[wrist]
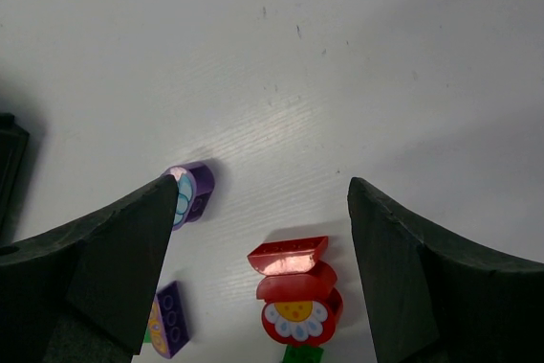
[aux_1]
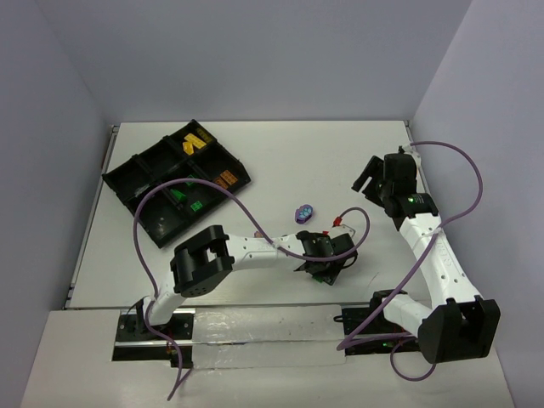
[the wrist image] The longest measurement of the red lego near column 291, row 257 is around 6.2 centimetres.
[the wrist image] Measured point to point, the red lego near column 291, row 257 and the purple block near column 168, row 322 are 15.5 centimetres apart.
